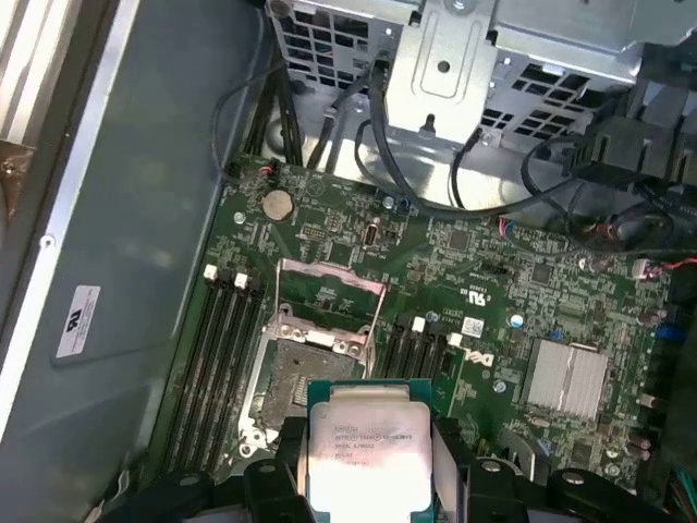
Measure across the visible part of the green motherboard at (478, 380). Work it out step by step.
Real size ~ 30.4 cm
Edges: (186, 316), (640, 417)
Apparent size = sqrt((640 - 186)**2 + (417 - 316)**2) = 465 px
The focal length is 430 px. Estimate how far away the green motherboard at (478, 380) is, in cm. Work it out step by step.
Distance = focal length * real size / apparent size = 430 * 30.4 / 465 = 28.1 cm
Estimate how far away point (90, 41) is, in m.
0.145
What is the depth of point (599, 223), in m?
0.284
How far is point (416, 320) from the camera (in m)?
0.266
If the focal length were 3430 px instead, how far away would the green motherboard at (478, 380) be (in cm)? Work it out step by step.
Distance = focal length * real size / apparent size = 3430 * 30.4 / 465 = 224.2 cm
